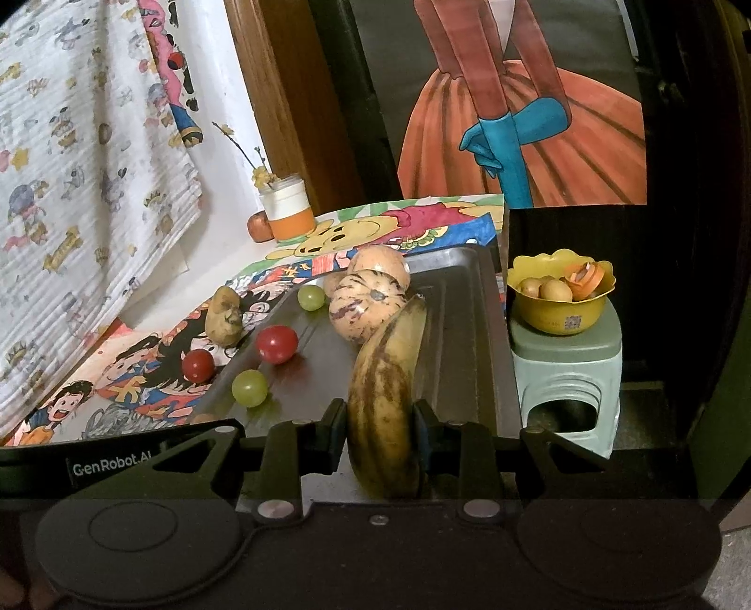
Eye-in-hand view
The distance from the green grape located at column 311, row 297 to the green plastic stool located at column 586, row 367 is 51 cm.
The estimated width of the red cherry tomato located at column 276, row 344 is 3 cm.
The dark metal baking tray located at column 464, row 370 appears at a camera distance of 20 cm.
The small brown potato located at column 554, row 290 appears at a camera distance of 56 cm.
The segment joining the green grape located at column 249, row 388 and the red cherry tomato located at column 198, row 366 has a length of 7 cm.
